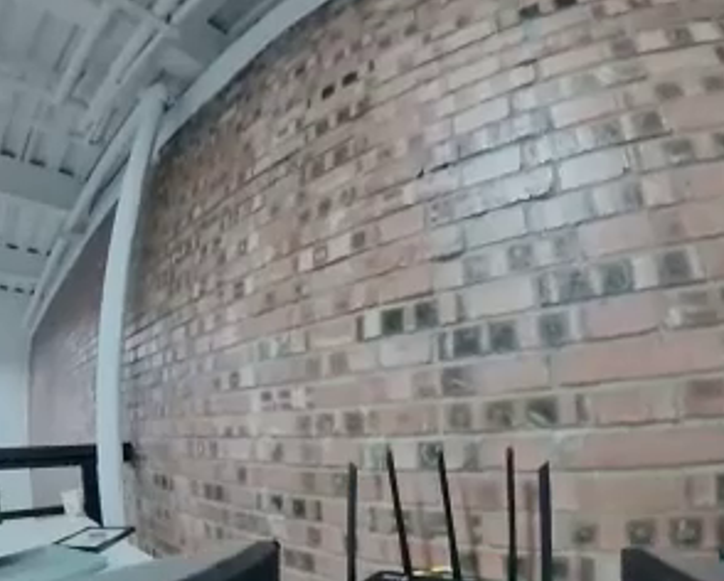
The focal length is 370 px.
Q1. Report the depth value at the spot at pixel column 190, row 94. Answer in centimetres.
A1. ~176.9 cm

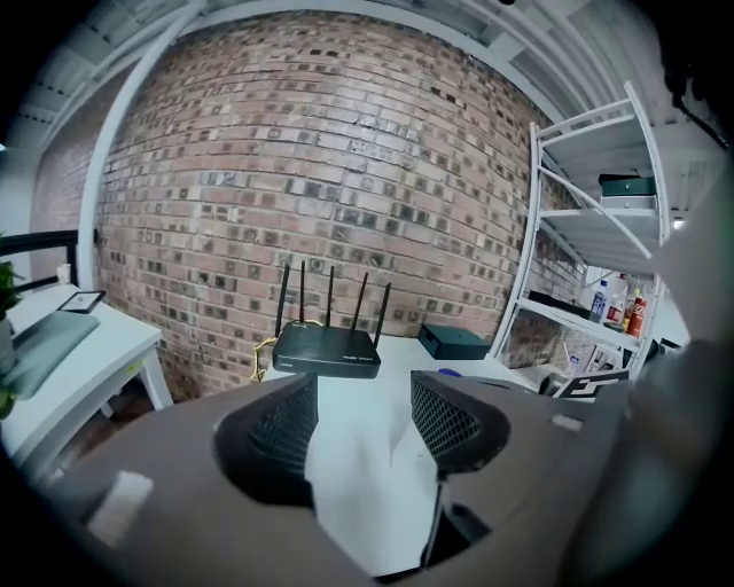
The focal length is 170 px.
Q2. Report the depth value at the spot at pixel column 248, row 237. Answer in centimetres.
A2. ~49.9 cm

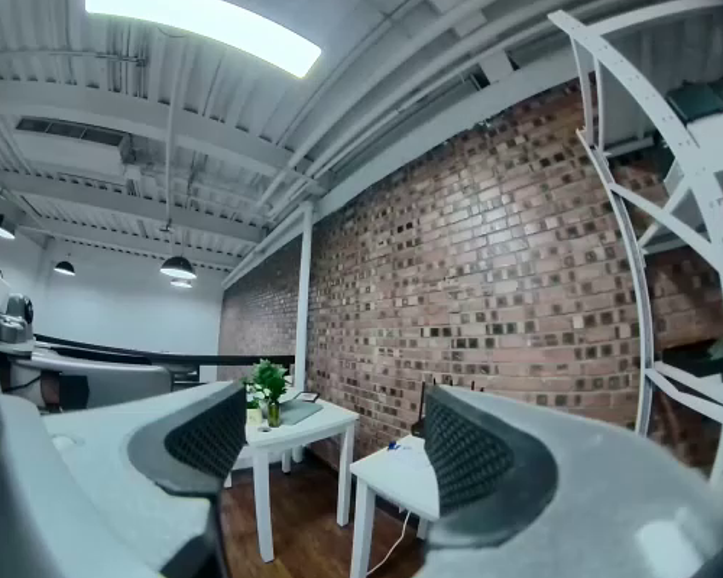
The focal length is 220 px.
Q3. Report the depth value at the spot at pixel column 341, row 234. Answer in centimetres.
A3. ~188.4 cm

